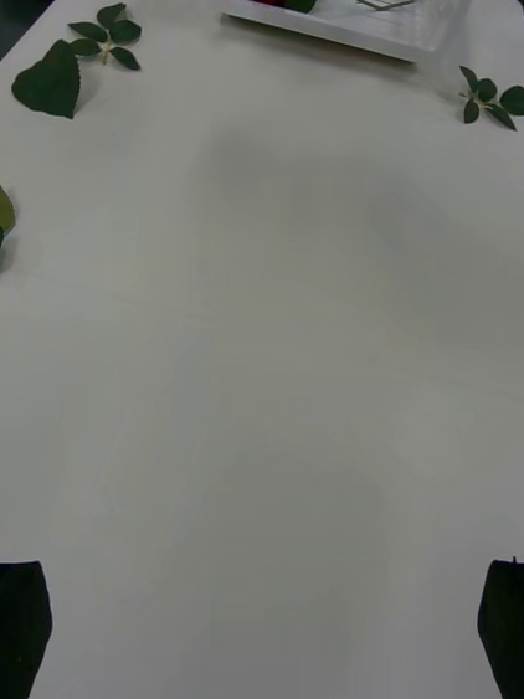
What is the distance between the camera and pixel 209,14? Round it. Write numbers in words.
Seventy-one centimetres

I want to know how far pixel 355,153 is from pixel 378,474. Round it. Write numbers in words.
Forty centimetres

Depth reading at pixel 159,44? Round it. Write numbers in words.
Sixty-five centimetres

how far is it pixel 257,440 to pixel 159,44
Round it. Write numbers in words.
Fifty-seven centimetres

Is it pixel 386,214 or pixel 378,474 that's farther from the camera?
Pixel 386,214

